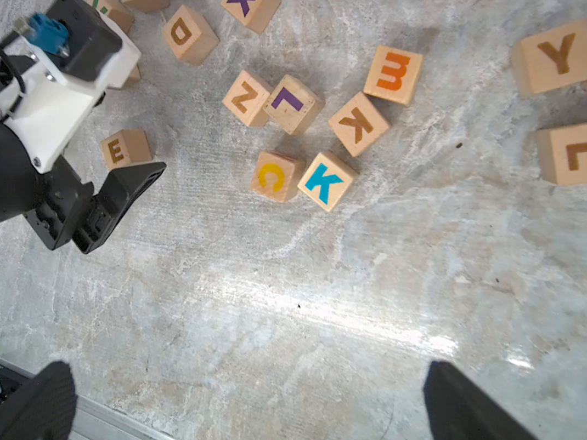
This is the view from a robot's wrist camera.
After rotating the image a quarter turn to the right, would the light-wood letter block seen at (x=328, y=178) sit below or above the plain wooden cube seen at (x=551, y=57)?
above
To correct an aim that landed on the plain wooden cube seen at (x=551, y=57) when the light-wood letter block seen at (x=328, y=178) was the target, which way in the image should it move, right or left?
left
